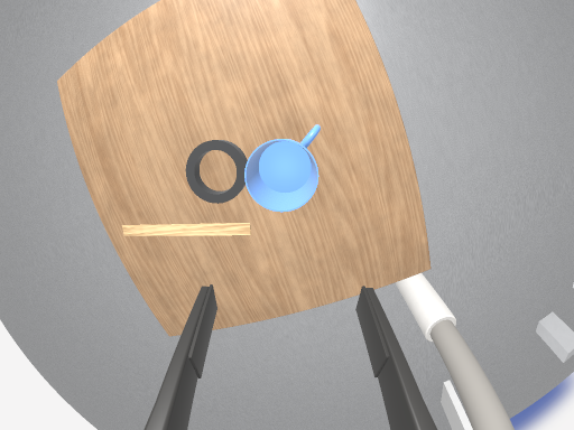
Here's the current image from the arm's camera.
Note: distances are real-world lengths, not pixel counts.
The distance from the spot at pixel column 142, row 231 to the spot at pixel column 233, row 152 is 26.3cm.
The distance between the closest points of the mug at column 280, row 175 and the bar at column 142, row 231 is 7.3cm.
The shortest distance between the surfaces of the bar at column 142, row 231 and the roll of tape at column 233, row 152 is 4.4cm.
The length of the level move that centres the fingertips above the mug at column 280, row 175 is 2.7cm.
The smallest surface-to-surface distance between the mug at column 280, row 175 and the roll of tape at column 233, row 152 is 1.4cm.
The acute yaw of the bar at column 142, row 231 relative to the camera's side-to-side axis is 2°.
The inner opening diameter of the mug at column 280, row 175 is 9.6cm.
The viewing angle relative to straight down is 18°.
